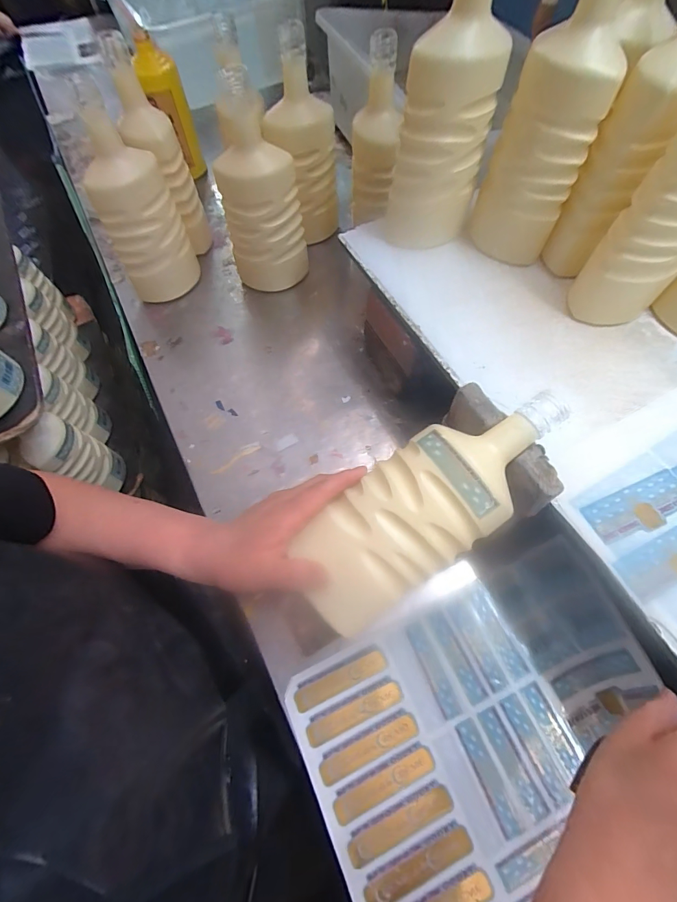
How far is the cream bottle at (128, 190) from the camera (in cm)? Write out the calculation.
Opposite edges: (75, 77), (177, 299)
Physical size ≈ 31.1 cm
Size in pixels = √((177 − 75)² + (299 − 77)²) = 244 px
Focal length ≈ 380 px
Depth = focal length × physical size / size in pixels = 380 × 31.1 / 244 = 48.4 cm
